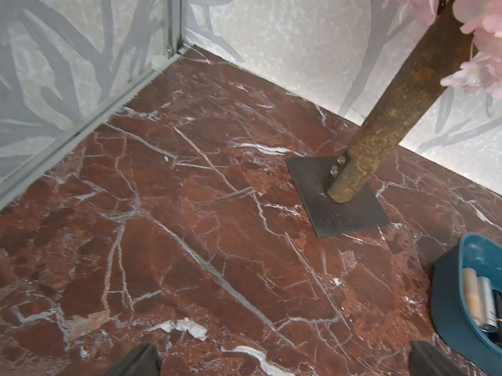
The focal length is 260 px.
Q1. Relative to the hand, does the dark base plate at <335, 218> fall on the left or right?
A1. Easy: right.

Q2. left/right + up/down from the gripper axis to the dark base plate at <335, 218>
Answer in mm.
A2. It's 83 millimeters to the right and 100 millimeters down in the gripper's frame.

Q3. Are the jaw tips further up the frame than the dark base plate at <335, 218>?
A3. No.

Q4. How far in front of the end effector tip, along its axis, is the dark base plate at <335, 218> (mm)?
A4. Still 283 millimeters.

